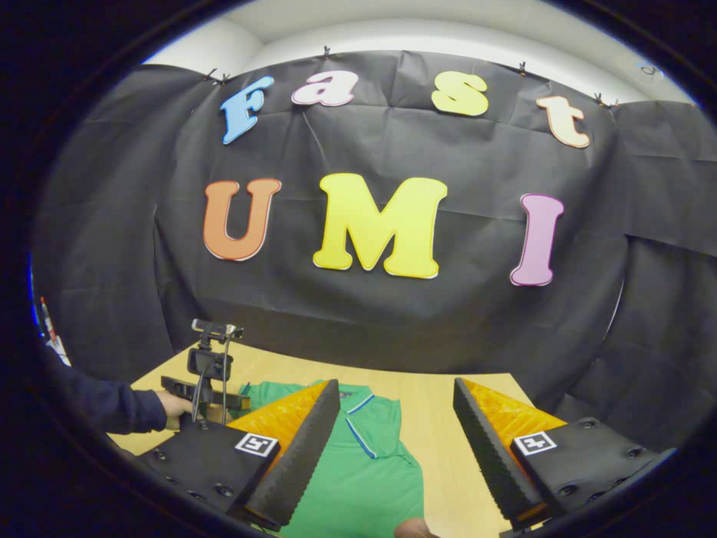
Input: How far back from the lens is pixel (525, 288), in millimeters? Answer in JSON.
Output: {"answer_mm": 605}
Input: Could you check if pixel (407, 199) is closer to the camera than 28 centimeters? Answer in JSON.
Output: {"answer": false}
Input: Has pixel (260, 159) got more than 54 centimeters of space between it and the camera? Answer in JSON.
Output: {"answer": true}
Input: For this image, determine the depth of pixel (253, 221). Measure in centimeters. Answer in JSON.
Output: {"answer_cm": 72.6}
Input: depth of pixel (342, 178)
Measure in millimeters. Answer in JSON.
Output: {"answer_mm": 685}
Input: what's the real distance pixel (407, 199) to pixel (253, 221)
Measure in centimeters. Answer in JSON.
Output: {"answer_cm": 48.4}
